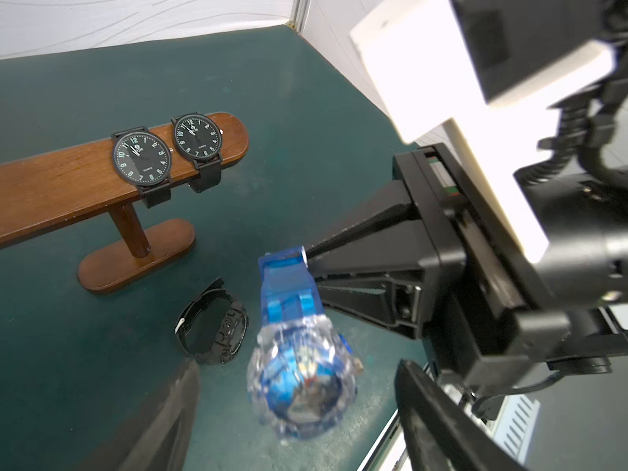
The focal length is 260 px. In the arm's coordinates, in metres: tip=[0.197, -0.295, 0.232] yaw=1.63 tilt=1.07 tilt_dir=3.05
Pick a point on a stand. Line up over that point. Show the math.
Stand: pixel (47, 179)
Where the gripper would land: (297, 376)
Offset right in the picture ≈ -0.156 m
Offset up in the picture ≈ 0.112 m
Picture right, in the arm's axes = (cos(yaw), sin(yaw)) = (cos(1.63), sin(1.63)) = (-0.059, 0.998)
Picture up, in the arm's axes = (-sin(yaw), cos(yaw)) = (-0.998, -0.059)
Move = offset right × picture right + offset up × picture up = -0.156 × (-0.059, 0.998) + 0.112 × (-0.998, -0.059) = (-0.103, -0.162) m
New position = tip + move = (0.197, -0.295) + (-0.103, -0.162) = (0.094, -0.457) m
Length of the move = √((-0.103)² + (-0.162)²) = 0.192 m
Already lined up (within 0.02 m)? 0.192 ≥ 0.02, so no
